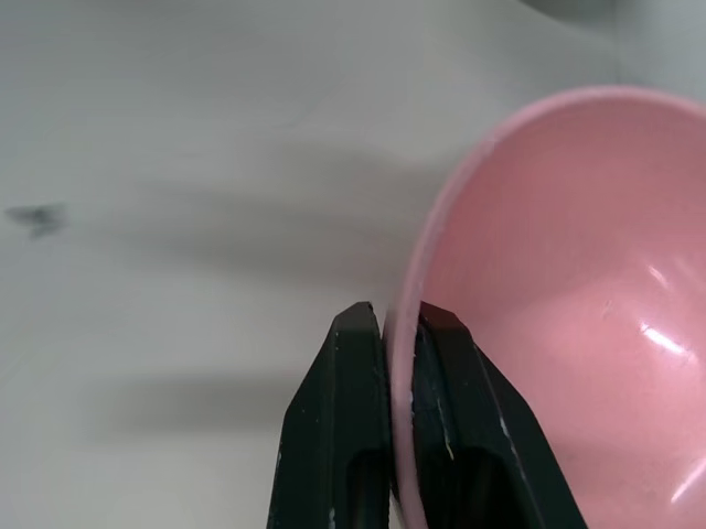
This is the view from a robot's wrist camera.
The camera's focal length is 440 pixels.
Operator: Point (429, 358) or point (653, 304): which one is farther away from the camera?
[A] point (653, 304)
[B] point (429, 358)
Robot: [A]
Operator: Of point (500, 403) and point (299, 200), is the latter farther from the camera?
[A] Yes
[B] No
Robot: [A]
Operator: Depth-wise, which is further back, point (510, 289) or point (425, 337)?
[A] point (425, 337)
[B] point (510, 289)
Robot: [B]
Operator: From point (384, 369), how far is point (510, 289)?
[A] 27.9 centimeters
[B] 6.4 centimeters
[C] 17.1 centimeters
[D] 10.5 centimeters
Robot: [B]
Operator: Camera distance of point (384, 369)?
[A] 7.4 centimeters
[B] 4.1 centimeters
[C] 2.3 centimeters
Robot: [A]
